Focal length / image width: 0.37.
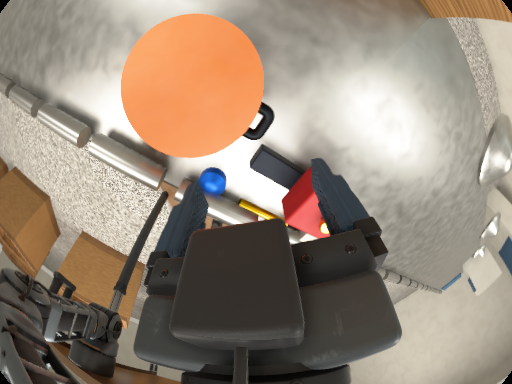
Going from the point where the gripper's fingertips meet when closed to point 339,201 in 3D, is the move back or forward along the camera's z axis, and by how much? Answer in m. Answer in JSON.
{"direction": "back", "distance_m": 0.058}

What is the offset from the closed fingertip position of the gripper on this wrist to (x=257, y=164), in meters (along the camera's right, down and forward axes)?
(0.003, -0.054, 0.254)

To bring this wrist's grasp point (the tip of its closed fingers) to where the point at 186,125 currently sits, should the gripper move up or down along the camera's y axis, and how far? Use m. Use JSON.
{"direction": "up", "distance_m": 0.098}

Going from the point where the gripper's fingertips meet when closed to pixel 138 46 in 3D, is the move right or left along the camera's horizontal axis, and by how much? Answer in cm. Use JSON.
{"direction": "left", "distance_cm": 17.8}

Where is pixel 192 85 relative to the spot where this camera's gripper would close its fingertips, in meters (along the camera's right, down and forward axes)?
(-0.093, -0.148, 0.076)

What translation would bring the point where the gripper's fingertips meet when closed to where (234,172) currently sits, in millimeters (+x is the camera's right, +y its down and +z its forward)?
(-54, -42, 308)

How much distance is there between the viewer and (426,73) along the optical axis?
283 millimetres

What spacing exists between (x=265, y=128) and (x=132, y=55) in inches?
10.03

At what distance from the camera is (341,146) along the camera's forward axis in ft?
1.40

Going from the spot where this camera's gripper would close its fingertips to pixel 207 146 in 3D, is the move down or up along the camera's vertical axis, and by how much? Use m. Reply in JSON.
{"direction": "up", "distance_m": 0.067}

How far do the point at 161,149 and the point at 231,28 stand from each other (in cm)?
22.4

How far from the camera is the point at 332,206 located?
0.329 feet

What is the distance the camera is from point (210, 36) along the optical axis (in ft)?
0.63

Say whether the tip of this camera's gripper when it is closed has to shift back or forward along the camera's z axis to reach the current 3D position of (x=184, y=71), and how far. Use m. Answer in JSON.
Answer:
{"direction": "forward", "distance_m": 0.062}

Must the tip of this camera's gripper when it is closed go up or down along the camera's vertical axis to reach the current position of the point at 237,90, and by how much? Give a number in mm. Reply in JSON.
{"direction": "up", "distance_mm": 139}

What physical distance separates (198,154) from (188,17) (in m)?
0.22

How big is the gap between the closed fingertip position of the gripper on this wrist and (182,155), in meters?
0.20

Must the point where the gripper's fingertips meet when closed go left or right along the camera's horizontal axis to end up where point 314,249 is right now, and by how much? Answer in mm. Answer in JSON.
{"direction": "right", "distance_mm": 22}

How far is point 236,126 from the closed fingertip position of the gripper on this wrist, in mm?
153

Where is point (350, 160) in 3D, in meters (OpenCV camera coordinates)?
(0.249, -0.083, 0.449)
